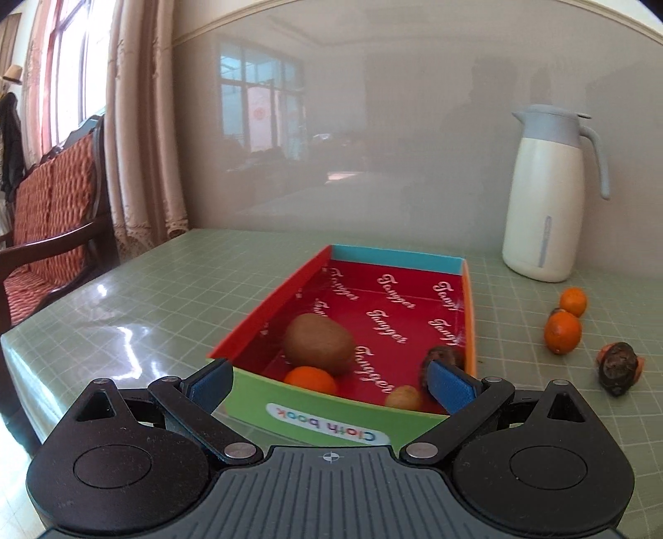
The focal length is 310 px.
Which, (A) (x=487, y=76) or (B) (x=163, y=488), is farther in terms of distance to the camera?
(A) (x=487, y=76)

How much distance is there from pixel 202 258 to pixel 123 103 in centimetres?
47.5

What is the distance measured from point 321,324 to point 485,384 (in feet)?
0.542

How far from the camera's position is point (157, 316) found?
34.5cm

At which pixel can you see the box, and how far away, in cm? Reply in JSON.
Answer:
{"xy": [332, 419], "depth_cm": 16.9}

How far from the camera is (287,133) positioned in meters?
0.587

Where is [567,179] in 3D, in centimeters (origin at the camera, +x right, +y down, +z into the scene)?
(33.5, -15.2, 32.7)

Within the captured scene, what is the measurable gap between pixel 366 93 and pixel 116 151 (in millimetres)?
606

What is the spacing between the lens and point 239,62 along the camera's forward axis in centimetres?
55.0

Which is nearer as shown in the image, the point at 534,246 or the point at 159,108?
the point at 534,246

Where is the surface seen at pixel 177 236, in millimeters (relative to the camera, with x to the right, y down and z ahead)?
(-397, -129, 723)

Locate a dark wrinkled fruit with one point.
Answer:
(442,355)

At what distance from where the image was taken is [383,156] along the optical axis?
1.770ft

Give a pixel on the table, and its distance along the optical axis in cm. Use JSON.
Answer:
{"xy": [145, 303], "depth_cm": 37.5}

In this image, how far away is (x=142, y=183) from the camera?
2.103 ft

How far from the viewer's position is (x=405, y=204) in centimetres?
56.2

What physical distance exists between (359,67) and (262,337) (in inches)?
20.58

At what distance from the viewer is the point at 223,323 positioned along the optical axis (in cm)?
33.3

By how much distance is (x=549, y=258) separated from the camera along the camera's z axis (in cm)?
37.3

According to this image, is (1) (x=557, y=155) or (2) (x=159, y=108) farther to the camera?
(2) (x=159, y=108)
